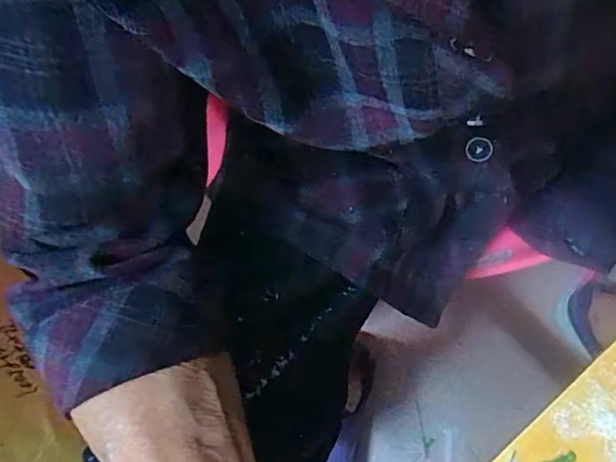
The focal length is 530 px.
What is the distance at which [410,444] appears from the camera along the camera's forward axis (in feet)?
2.298

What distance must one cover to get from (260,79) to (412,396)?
0.597 metres

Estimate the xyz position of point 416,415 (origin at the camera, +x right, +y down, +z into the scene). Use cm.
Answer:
(15.5, 25.7, 71.6)

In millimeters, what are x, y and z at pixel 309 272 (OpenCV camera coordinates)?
(4, 29, 368)

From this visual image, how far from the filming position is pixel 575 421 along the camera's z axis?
0.768 feet

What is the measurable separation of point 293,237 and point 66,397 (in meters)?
0.164

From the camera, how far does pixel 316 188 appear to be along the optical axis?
1.238 feet

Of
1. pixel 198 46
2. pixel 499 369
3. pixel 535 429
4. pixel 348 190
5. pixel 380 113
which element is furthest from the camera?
pixel 499 369

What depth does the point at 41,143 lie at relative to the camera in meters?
0.234

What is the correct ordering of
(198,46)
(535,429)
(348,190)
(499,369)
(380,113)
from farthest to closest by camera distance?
(499,369), (348,190), (380,113), (535,429), (198,46)

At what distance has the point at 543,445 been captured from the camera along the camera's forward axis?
0.233 meters

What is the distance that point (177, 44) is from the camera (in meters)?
0.206

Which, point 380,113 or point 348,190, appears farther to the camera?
point 348,190

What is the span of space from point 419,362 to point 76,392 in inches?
22.39

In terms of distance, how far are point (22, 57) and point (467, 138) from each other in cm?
24.5

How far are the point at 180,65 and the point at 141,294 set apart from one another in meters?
0.115

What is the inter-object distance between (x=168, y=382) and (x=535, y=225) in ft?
1.083

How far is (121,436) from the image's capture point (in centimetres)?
24.0

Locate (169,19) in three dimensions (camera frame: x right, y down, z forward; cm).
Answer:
(-4.5, -7.3, 20.0)

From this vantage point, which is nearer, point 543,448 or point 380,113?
point 543,448

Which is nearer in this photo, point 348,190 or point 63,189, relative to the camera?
point 63,189

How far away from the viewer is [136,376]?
25.3 cm

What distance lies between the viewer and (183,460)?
23.1 centimetres
